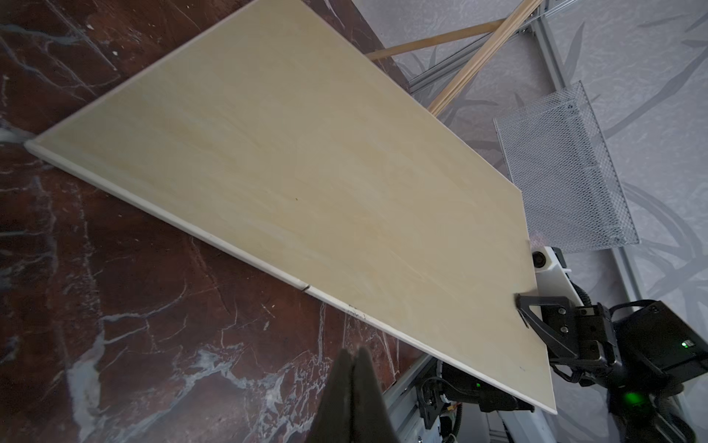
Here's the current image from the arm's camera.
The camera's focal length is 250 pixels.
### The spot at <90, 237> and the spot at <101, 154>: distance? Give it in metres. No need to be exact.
About 0.04 m.

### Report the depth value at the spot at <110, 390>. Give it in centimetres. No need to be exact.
About 13 cm.

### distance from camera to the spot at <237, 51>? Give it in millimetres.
About 214 mm.

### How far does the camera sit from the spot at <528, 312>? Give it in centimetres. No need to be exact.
About 28 cm.

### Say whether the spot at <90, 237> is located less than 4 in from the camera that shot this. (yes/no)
No.

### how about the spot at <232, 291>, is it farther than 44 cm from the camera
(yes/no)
No.

